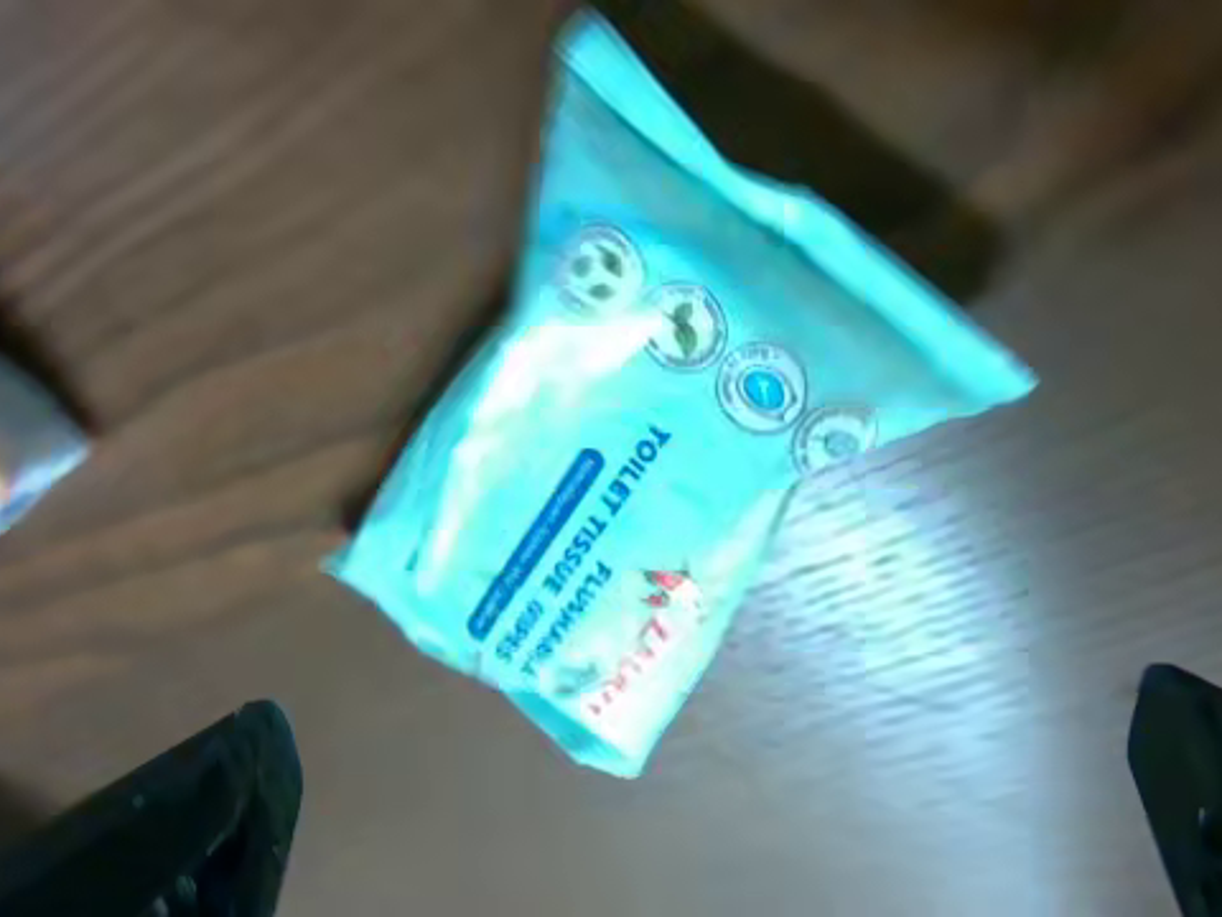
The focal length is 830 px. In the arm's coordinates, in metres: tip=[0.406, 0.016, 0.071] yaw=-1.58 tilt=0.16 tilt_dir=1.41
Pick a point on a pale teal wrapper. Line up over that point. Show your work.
Pale teal wrapper: pixel (650, 497)
Spot straight below the gripper: (746, 528)
Error right in the picture ≈ -0.016 m
Error up in the picture ≈ 0.006 m
Picture right, in the arm's axes = (cos(yaw), sin(yaw)) = (cos(-1.58), sin(-1.58)) = (-0.009, -1.000)
Picture up, in the arm's axes = (-sin(yaw), cos(yaw)) = (1.000, -0.009)
Move = error right × picture right + error up × picture up = -0.016 × (-0.009, -1.000) + 0.006 × (1.000, -0.009) = (0.006, 0.016) m
Goal = tip + move = (0.406, 0.016) + (0.006, 0.016) = (0.412, 0.032) m
Distance to move = √(0.006² + 0.016²) = 0.017 m
Lined up before moving (within 0.02 m)? 0.017 < 0.02, so yes
